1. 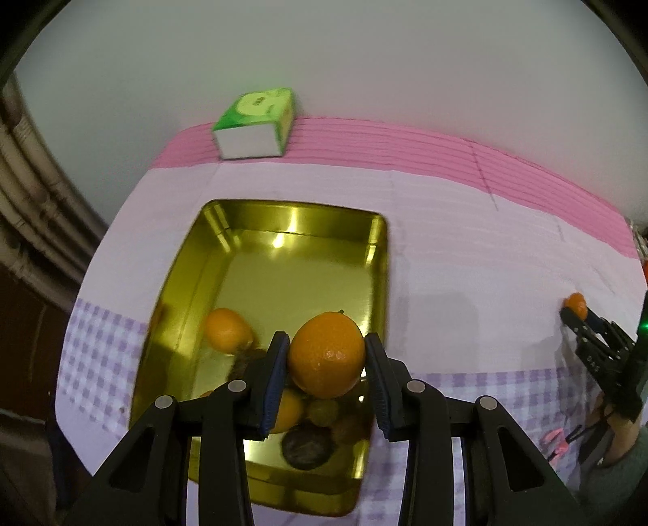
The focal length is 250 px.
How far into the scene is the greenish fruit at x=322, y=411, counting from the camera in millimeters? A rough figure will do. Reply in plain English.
The range from the camera to the greenish fruit at x=322, y=411 is 156 millimetres.
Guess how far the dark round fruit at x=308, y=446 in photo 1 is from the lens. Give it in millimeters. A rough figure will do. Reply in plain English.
Looking through the camera, the dark round fruit at x=308, y=446 in photo 1 is about 142 millimetres away.
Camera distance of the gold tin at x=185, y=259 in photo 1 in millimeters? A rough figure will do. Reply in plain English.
The gold tin at x=185, y=259 in photo 1 is at a depth of 197 millimetres.
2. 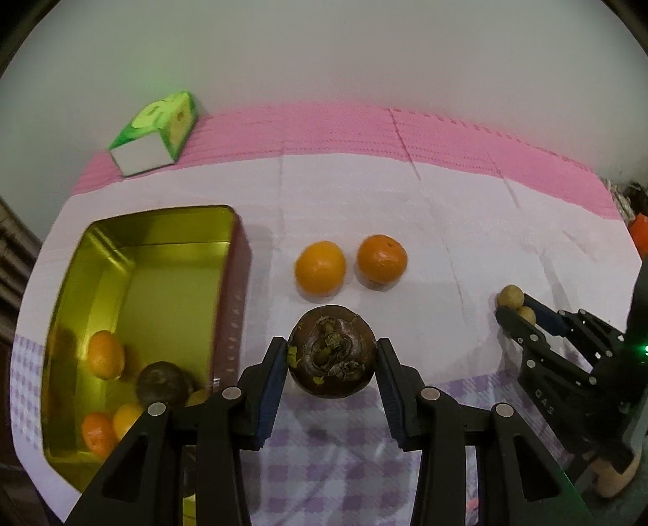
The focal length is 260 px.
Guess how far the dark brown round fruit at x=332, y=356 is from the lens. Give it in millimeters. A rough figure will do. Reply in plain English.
The distance from the camera to the dark brown round fruit at x=332, y=356 is 98 millimetres.
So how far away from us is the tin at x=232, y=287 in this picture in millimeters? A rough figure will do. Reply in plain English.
The range from the camera to the tin at x=232, y=287 is 157 millimetres.
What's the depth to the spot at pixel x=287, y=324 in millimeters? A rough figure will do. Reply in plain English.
The z-distance from the camera to the spot at pixel x=287, y=324 is 181 millimetres.
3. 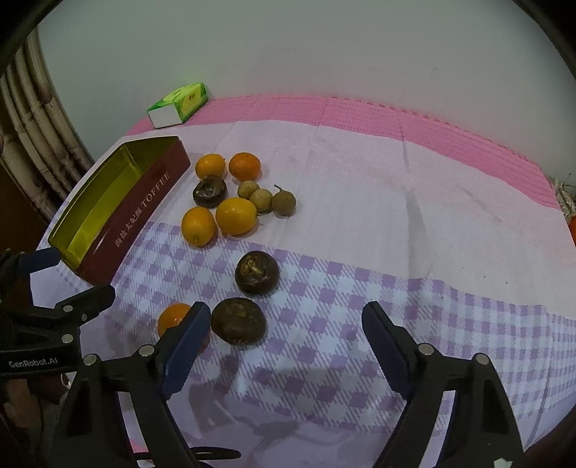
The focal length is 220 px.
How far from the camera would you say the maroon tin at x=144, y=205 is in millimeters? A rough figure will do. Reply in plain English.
Seen from the camera, the maroon tin at x=144, y=205 lies at a depth of 238 millimetres.
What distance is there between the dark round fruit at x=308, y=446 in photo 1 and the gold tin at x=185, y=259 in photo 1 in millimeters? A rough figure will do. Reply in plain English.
In the real scene, the dark round fruit at x=308, y=446 in photo 1 and the gold tin at x=185, y=259 in photo 1 are separated by 181 millimetres, point to point.
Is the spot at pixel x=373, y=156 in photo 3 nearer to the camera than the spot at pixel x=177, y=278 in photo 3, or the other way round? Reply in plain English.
Of the spot at pixel x=373, y=156 in photo 3 and the spot at pixel x=177, y=278 in photo 3, the one nearer the lens is the spot at pixel x=177, y=278 in photo 3.
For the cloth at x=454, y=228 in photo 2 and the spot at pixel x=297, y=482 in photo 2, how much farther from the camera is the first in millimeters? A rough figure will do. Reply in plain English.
The range offset of the cloth at x=454, y=228 in photo 2 beyond the spot at pixel x=297, y=482 in photo 2 is 113 millimetres.
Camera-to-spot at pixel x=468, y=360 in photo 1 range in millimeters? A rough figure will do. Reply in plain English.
Relative to the camera, the spot at pixel x=468, y=360 in photo 1 sits at a depth of 188 millimetres.
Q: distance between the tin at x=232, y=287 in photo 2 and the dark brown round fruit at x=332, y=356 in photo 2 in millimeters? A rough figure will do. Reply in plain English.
The distance separating the tin at x=232, y=287 in photo 2 and the dark brown round fruit at x=332, y=356 in photo 2 is roughly 88 millimetres.
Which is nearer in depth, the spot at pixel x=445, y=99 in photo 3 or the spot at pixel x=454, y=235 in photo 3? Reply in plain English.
Of the spot at pixel x=445, y=99 in photo 3 and the spot at pixel x=454, y=235 in photo 3, the lower depth value goes to the spot at pixel x=454, y=235 in photo 3.
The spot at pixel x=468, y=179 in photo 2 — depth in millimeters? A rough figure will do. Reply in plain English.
The spot at pixel x=468, y=179 in photo 2 is at a depth of 280 millimetres.
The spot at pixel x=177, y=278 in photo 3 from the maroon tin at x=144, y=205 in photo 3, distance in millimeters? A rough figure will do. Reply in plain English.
From the spot at pixel x=177, y=278 in photo 3 to the maroon tin at x=144, y=205 in photo 3 it is 117 millimetres.
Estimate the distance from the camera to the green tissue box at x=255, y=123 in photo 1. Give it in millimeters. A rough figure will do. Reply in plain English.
The camera sees the green tissue box at x=255, y=123 in photo 1 at a depth of 271 millimetres.
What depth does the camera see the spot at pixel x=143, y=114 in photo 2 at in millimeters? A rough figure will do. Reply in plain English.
The spot at pixel x=143, y=114 in photo 2 has a depth from the camera of 259 millimetres.
